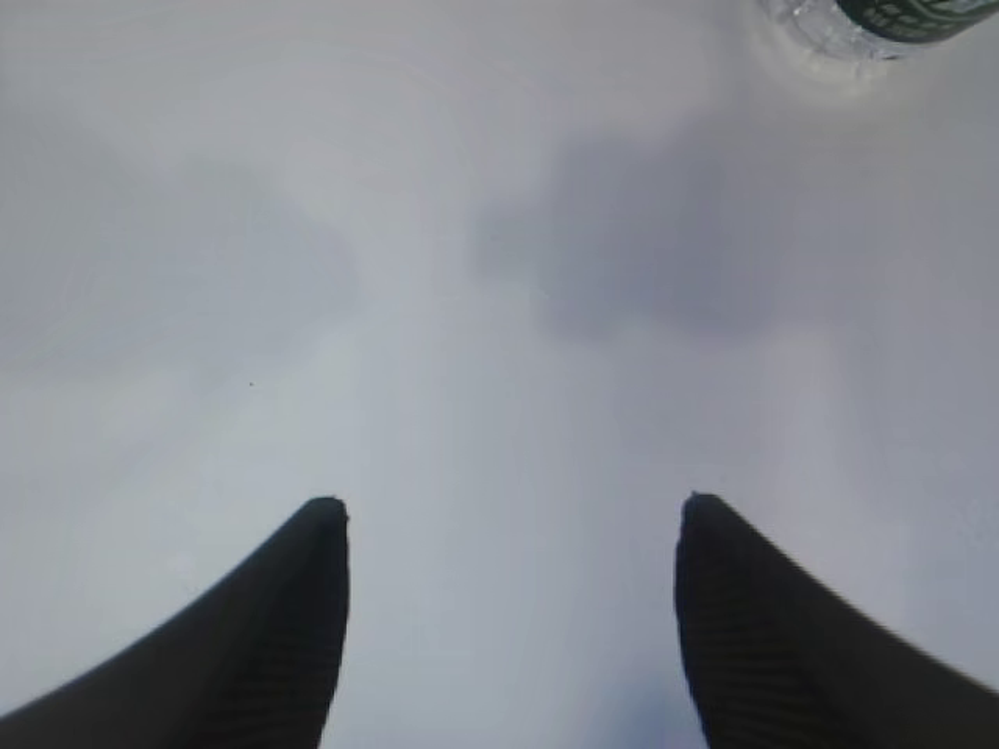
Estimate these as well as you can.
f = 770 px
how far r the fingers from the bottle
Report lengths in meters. The gap is 0.197 m.
